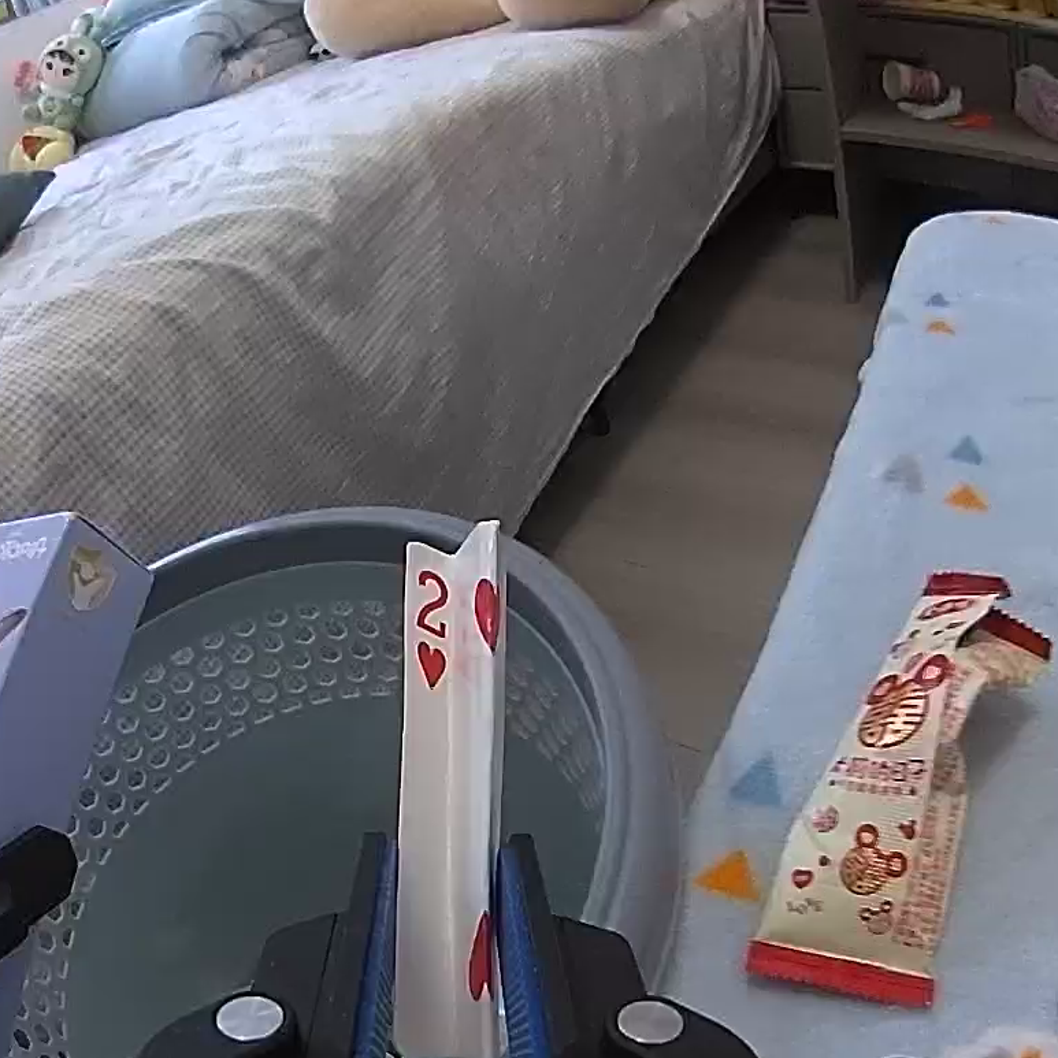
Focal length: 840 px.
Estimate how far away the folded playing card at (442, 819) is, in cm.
12.4
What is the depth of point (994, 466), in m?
0.27
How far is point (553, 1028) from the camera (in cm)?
7.6
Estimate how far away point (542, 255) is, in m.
0.78
